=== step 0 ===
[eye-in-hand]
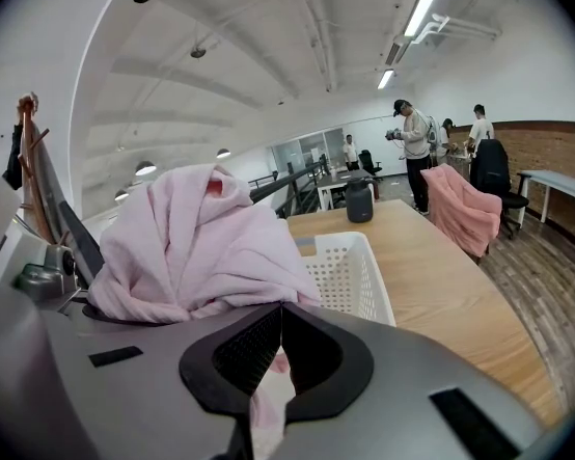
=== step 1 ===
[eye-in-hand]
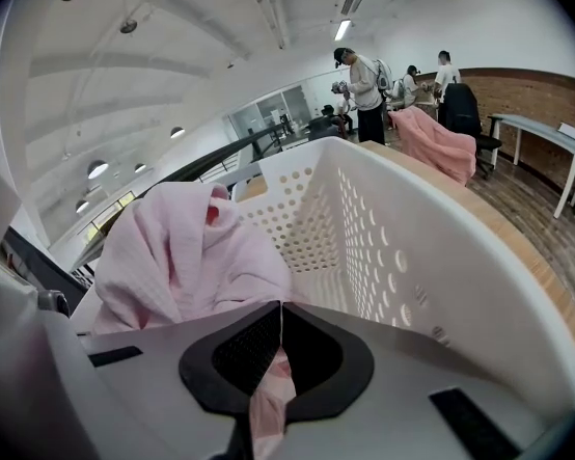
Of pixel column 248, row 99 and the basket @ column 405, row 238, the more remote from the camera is pixel column 248, row 99.
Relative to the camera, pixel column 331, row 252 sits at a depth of 8.9 inches.
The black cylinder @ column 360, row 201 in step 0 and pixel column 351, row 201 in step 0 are 1.7 inches apart.
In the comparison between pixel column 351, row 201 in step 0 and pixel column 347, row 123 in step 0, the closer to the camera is pixel column 351, row 201 in step 0.
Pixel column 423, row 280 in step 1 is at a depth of 1.9 inches.
